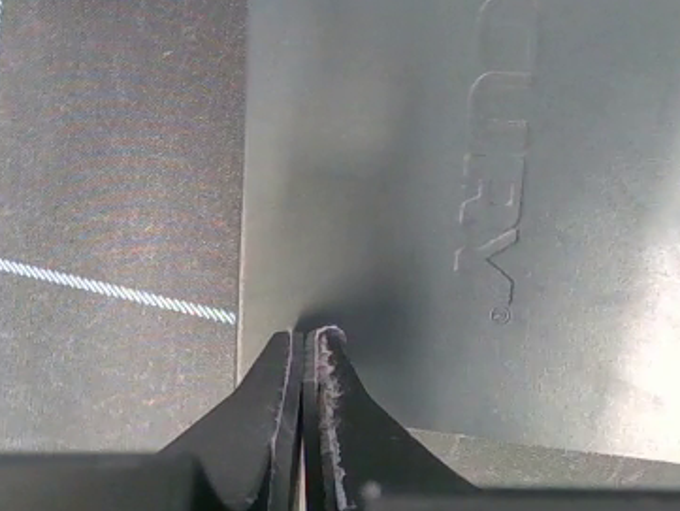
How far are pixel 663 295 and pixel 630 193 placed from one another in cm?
2.0

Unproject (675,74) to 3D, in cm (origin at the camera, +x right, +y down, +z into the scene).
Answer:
(6.0, -3.3, 13.5)

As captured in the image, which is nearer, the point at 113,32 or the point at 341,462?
the point at 341,462

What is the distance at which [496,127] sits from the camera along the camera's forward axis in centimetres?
14.0

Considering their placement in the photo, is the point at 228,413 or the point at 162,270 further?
the point at 162,270

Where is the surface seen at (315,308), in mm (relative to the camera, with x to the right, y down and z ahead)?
(-5, 11, 150)

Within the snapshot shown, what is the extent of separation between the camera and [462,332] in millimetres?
147

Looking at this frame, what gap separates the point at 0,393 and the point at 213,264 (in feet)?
0.235

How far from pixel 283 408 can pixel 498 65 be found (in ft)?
0.252

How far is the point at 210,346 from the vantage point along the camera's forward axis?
0.182 metres

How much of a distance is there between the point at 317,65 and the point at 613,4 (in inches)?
2.16

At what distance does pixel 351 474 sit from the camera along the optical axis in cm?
8.0

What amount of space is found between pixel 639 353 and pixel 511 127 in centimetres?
5.0

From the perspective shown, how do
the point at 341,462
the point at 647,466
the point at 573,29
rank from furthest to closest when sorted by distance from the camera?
the point at 647,466 > the point at 573,29 > the point at 341,462

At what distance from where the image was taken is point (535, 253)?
14.2 cm

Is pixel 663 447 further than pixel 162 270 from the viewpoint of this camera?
No

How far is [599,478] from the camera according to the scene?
17.3 centimetres

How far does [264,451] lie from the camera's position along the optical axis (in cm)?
8.7

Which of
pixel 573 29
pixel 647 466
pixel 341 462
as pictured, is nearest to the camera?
pixel 341 462

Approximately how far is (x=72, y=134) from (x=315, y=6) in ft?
0.242

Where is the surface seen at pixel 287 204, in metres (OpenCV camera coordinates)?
(-0.011, -0.010, 0.148)

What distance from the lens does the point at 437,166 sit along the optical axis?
143mm

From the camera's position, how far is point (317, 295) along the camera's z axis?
0.491 feet
